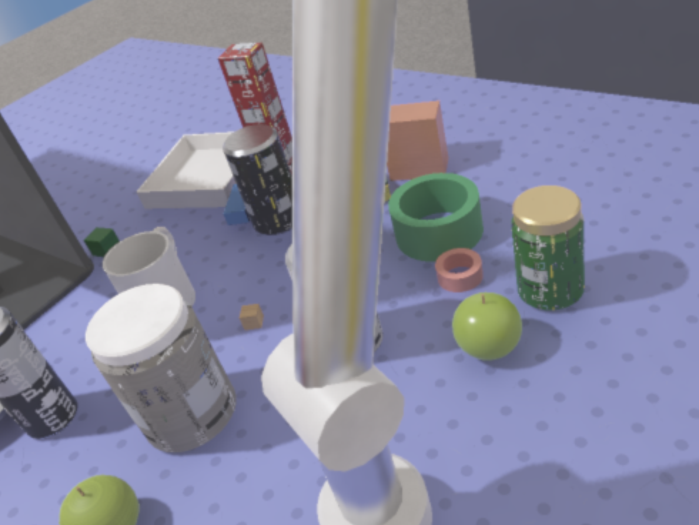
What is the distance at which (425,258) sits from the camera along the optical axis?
734 mm

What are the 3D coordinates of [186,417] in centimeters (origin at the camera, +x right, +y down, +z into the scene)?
(-13.9, 13.2, 58.1)

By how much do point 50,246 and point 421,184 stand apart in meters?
0.392

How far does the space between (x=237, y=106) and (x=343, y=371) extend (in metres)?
0.537

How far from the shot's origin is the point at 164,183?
99.6 centimetres

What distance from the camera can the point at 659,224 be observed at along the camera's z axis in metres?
0.697

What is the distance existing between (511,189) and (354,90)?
0.532m

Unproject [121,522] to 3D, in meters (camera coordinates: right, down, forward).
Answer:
(-0.176, 0.202, 0.531)

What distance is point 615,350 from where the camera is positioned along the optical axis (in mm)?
589

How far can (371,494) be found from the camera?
45.3cm

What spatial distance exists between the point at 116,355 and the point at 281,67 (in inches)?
32.57

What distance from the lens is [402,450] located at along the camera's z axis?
561mm

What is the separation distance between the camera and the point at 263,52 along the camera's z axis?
31.89 inches

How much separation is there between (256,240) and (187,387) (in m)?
0.302

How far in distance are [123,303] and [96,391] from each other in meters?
0.167

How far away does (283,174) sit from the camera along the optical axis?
2.614 feet

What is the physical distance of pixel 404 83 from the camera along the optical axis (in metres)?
1.079

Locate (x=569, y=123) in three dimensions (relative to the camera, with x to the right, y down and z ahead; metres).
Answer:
(0.289, -0.183, 0.883)
